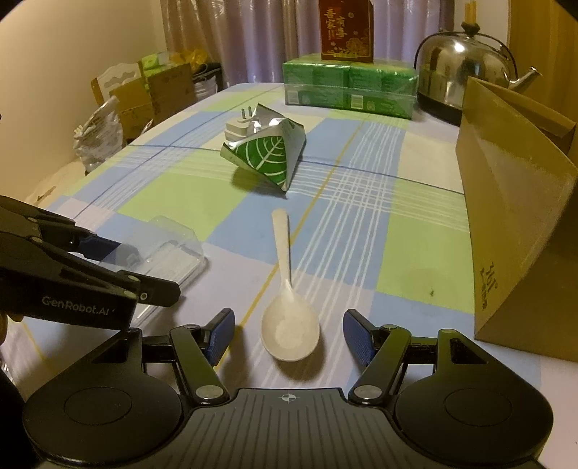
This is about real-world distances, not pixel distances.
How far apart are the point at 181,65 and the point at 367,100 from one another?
1.144m

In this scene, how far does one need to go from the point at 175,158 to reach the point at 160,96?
0.938 meters

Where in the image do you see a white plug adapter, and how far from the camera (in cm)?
(236,129), 36.7 cm

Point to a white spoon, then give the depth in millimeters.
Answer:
[283, 251], 212 millimeters

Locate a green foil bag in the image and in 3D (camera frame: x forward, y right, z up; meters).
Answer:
[267, 154], at (0.276, -0.022, 0.101)

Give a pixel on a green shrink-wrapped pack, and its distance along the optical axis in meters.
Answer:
(347, 86), 0.437 meters

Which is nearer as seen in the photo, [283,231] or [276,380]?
[276,380]

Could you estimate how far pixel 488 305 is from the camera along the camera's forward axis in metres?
0.136

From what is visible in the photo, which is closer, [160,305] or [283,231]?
[160,305]

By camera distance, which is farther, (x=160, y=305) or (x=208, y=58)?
(x=208, y=58)

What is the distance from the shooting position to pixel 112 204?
0.291 m

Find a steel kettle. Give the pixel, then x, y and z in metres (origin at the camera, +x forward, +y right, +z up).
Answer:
[466, 69], at (0.364, 0.360, 0.364)

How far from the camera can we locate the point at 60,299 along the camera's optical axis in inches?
3.06

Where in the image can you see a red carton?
(345, 28)

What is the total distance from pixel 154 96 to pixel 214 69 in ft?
1.902

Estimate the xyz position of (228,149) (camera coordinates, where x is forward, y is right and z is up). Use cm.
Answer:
(26.3, -6.2, 10.4)

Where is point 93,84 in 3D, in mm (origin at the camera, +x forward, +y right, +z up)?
(935, -1013, 859)

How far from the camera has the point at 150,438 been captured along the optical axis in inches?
1.48

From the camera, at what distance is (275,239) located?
0.744ft

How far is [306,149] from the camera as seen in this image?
0.351 meters

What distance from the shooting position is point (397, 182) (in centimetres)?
28.5

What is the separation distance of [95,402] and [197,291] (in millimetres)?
150

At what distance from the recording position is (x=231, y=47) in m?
1.293
